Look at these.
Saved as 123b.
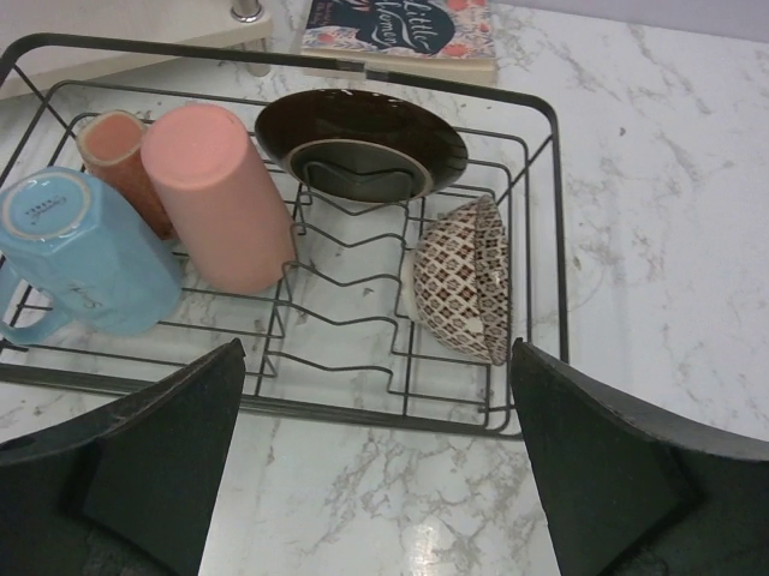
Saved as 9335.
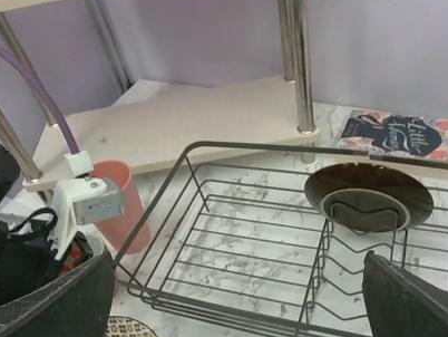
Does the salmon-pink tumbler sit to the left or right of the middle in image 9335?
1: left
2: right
1
